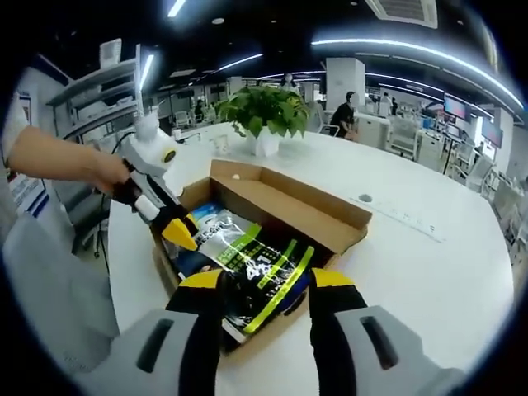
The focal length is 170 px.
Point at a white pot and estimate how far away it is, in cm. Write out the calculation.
Position in the image: (265, 146)
Edges: (248, 145), (281, 138)
Span in the image = √((281 − 248)² + (145 − 138)²) = 34 px
Physical span ≈ 14.0 cm
Distance = focal length × physical span / span in the image = 170 × 14.0 / 34 = 70.0 cm
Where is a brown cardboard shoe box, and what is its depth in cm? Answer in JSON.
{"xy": [331, 231], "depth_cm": 24.2}
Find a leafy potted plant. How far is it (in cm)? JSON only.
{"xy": [268, 111], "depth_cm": 57.5}
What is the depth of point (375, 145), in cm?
248.0
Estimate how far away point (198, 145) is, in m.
0.96
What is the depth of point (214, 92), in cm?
574.1
